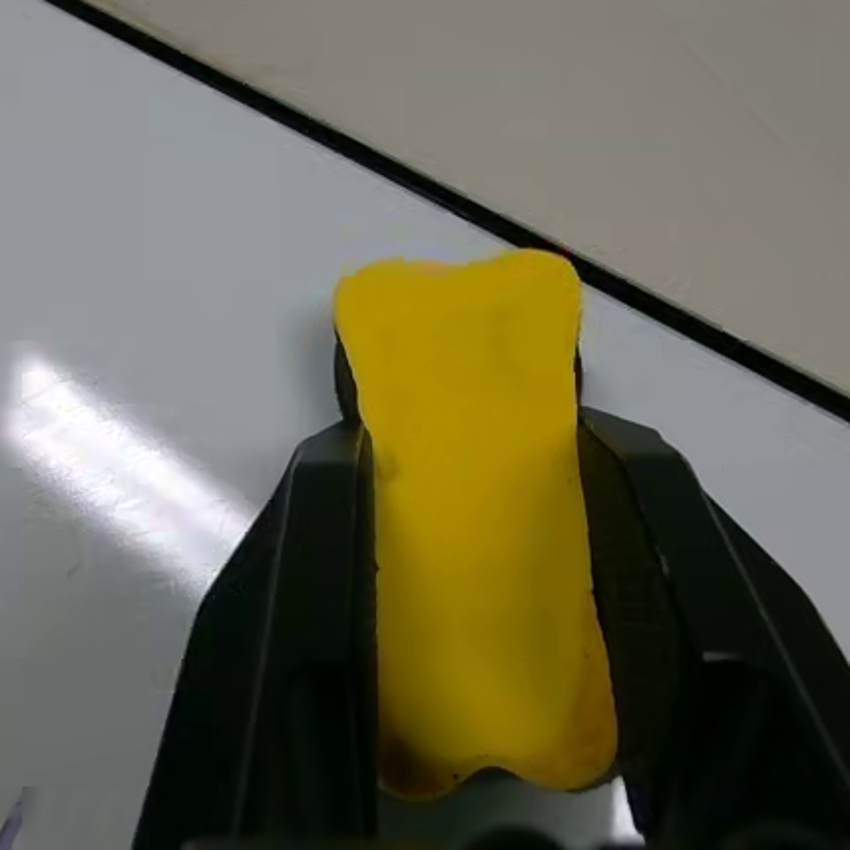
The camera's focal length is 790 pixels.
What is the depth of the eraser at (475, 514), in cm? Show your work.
Physical size ≈ 6.3 cm
Edges: (454, 264), (497, 768)
Apparent size = √((497 - 454)² + (768 - 264)²) = 506 px
Distance = focal length × physical size / apparent size = 790 × 6.3 / 506 = 9.8 cm
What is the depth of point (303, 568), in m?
0.07
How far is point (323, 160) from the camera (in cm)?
13.8
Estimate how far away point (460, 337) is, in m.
0.10
